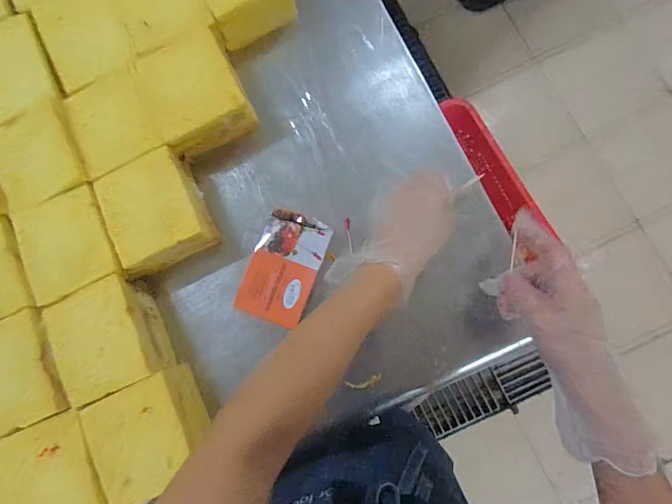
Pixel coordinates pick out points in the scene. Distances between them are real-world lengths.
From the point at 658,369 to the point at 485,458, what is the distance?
22.86 inches

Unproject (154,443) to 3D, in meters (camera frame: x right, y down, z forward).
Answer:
(-0.161, 0.168, 0.337)

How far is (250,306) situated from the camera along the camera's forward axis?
0.400 metres

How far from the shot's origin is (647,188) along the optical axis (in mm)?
1380

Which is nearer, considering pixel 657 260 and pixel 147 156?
pixel 147 156

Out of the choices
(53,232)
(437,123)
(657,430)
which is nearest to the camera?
(53,232)

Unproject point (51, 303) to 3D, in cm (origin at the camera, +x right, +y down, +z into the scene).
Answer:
(-27.4, 4.9, 36.0)

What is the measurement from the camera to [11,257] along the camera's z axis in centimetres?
36.0

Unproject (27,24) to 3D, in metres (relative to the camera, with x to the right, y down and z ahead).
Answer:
(-0.328, -0.241, 0.393)

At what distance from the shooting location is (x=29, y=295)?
1.190 ft

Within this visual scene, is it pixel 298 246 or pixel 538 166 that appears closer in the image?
pixel 298 246

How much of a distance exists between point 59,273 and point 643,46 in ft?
6.438

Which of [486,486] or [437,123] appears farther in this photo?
[486,486]

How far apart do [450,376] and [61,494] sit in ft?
1.260

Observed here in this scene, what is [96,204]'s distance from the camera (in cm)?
37.5

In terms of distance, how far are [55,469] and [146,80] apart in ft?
1.237

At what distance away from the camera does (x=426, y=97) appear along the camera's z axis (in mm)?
443

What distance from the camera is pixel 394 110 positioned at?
1.447ft

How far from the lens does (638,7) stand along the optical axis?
153.3 cm

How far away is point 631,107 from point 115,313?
1.654 metres

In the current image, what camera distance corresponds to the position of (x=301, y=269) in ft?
1.330

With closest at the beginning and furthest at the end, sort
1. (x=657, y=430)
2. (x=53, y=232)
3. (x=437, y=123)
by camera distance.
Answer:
(x=53, y=232)
(x=437, y=123)
(x=657, y=430)

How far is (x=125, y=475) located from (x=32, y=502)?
8.9 cm
